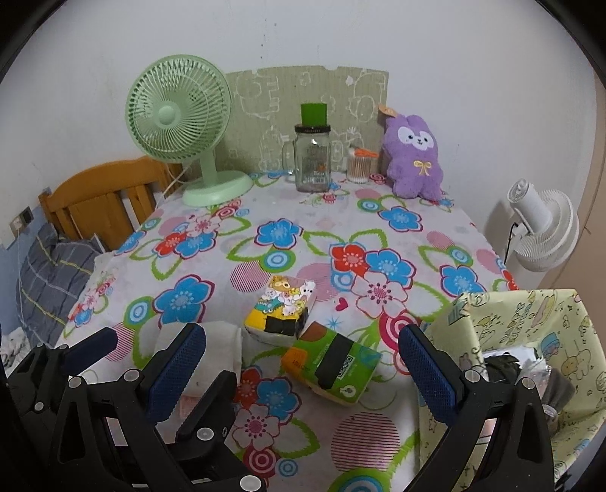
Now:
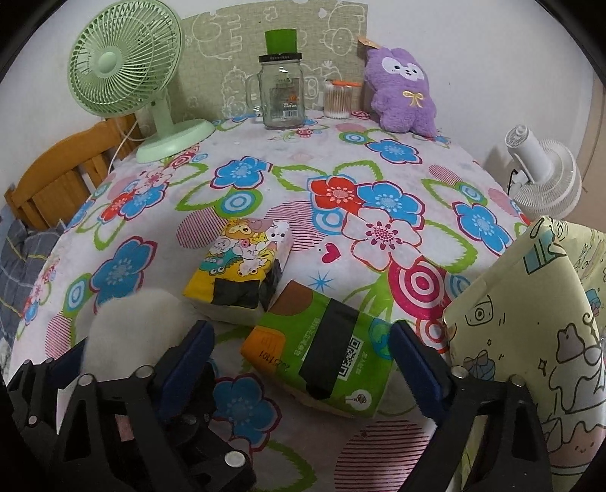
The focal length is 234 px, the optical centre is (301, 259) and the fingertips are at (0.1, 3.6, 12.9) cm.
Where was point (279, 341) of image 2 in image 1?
[304, 355]
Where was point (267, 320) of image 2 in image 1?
[298, 344]
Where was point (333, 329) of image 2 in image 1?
[337, 350]
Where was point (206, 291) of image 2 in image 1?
[260, 323]
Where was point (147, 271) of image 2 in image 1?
[208, 304]
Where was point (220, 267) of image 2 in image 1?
[270, 309]
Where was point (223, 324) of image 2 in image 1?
[268, 345]
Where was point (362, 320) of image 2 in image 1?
[355, 346]
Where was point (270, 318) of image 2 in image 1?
[300, 342]
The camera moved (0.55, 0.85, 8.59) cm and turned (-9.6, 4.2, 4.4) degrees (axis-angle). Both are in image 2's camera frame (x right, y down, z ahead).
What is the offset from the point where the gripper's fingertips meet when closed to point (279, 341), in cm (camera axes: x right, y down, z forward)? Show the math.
Same point in image 1: (304, 355)
Lens distortion: too large to triangulate
Depth ≈ 10.7 cm
Right of the camera ≈ -1.1 cm
Down from the camera ≈ 3.9 cm
From the fingertips = (right, down, depth) − fingertips = (-1.1, 3.9, 10.7) − (0.1, 3.6, 12.9) = (-1.2, 0.3, -2.2) cm
Between the fingers? yes
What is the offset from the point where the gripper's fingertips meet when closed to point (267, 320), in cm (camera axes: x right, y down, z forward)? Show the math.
Same point in image 1: (298, 344)
Lens distortion: too large to triangulate
Depth ≈ 11.4 cm
Right of the camera = (x − centre x) × depth ÷ focal length = (267 − 301) × 11.4 ÷ 234 = -1.7 cm
Down from the camera = (y − centre y) × depth ÷ focal length = (320 − 259) × 11.4 ÷ 234 = 3.0 cm
From the fingertips = (right, down, depth) − fingertips = (-1.7, 3.0, 11.4) − (0.1, 3.6, 12.9) = (-1.8, -0.6, -1.5) cm
Between the fingers? yes
